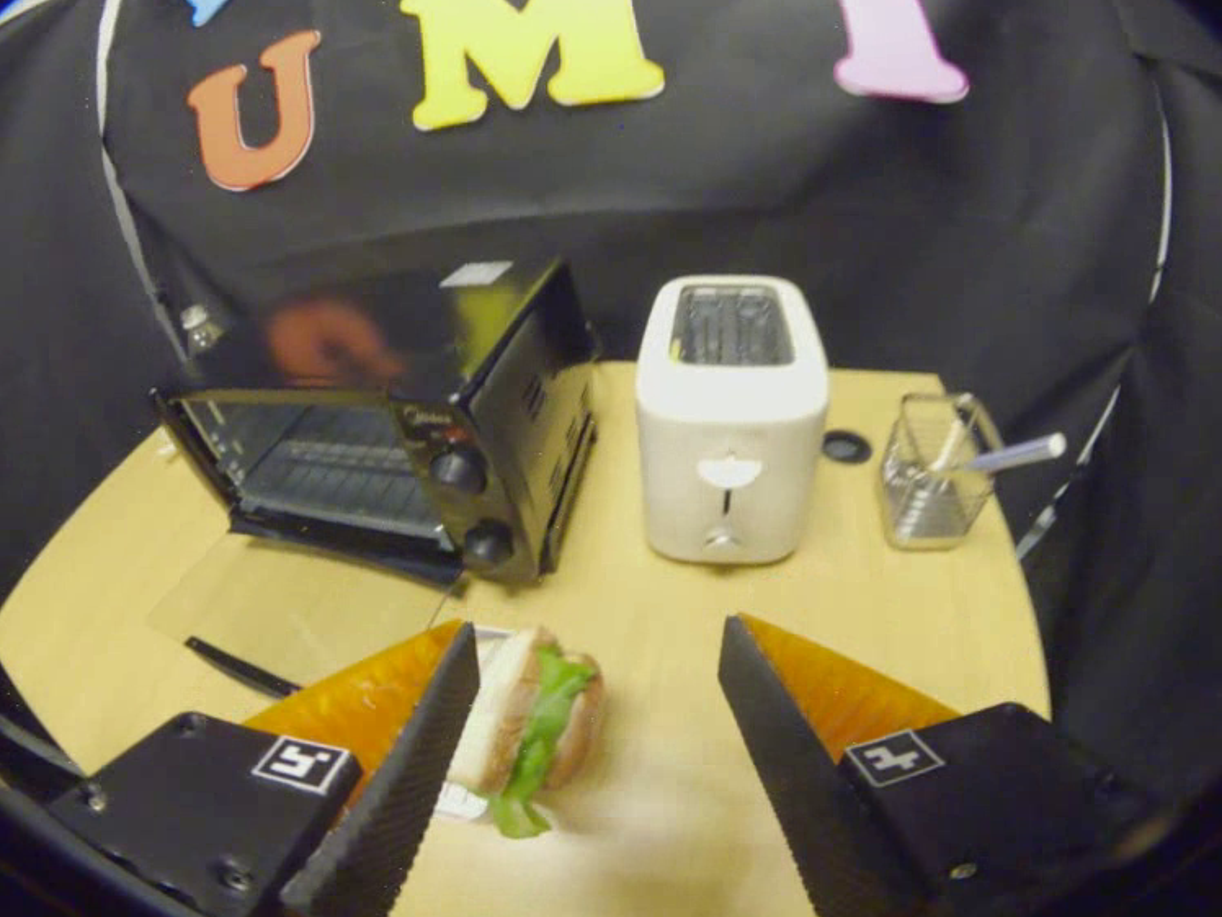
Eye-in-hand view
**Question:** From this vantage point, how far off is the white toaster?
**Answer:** 324 mm.

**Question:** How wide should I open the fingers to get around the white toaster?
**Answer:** 111 mm.

